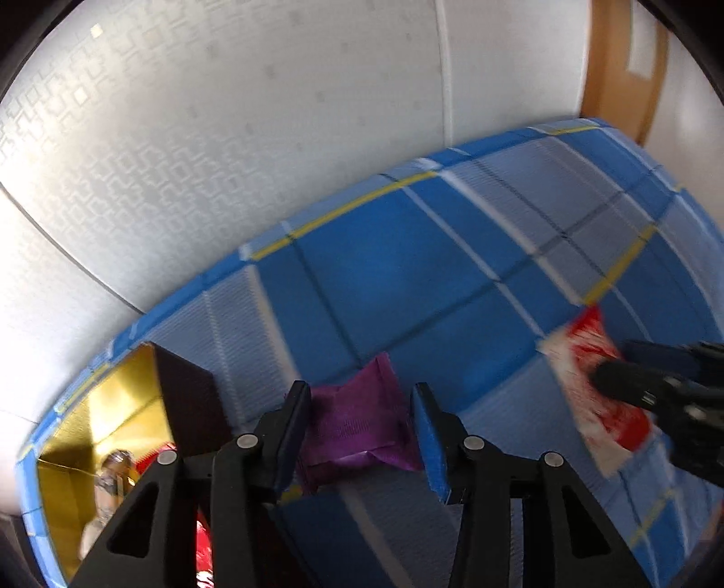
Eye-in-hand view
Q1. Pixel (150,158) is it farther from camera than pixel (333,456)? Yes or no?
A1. Yes

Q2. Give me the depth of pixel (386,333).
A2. It's 15.4 cm away.

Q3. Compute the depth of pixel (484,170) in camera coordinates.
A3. Estimated at 20.1 cm.

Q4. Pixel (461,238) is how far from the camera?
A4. That's 17.3 cm.

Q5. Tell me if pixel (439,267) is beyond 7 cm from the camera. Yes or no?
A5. Yes

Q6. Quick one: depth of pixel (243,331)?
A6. Close to 17.1 cm.

